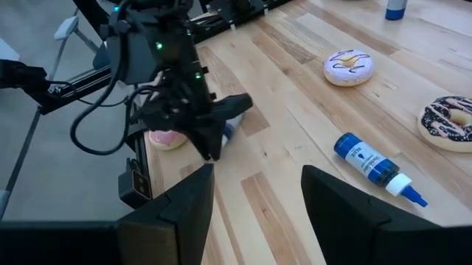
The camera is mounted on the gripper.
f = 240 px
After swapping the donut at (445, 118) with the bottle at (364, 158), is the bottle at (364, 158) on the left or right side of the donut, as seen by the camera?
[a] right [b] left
a
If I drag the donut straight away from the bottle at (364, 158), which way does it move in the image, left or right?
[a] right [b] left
a
